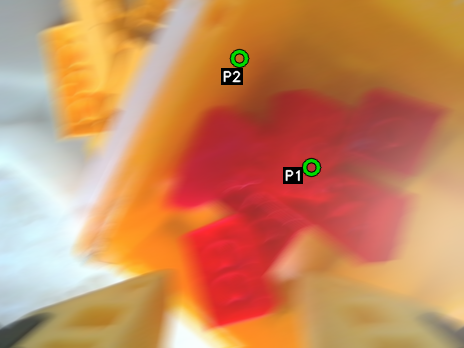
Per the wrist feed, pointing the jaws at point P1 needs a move up.
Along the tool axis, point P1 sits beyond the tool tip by 50 mm.
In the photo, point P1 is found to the right of the gripper.
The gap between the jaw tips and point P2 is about 81 mm.
